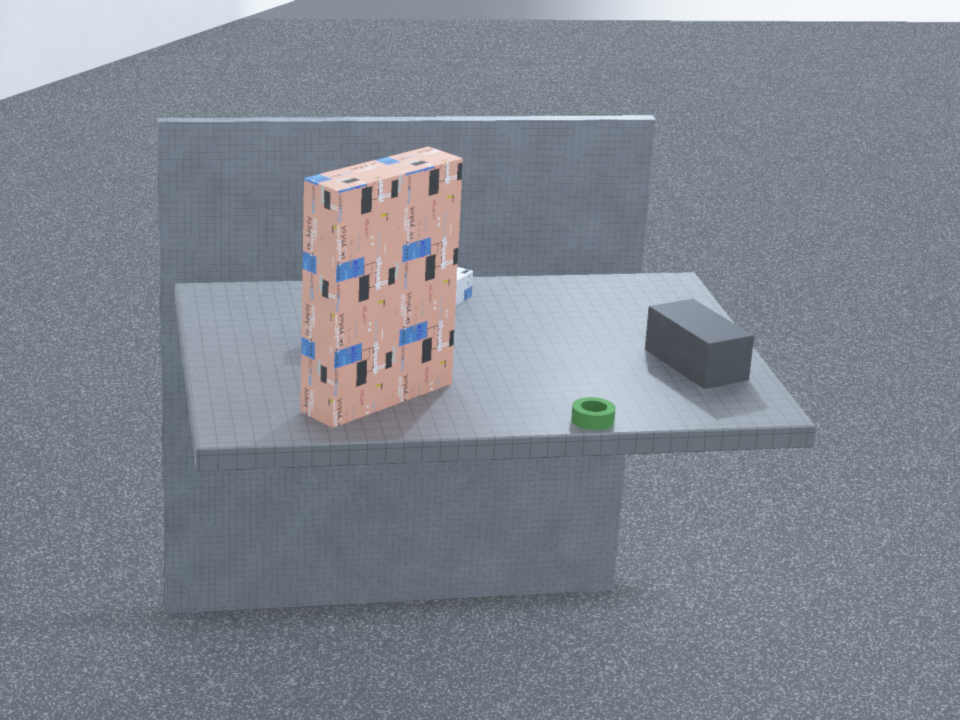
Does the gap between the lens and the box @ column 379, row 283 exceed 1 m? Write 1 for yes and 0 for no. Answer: 1
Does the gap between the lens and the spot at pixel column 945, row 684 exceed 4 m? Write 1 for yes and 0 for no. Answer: 0
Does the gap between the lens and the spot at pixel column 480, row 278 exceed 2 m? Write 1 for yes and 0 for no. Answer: 1
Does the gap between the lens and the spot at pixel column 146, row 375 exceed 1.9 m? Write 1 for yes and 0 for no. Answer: 1
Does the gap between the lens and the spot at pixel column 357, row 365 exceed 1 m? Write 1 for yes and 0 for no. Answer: 1
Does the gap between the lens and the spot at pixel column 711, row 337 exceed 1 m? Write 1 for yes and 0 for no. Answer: 1
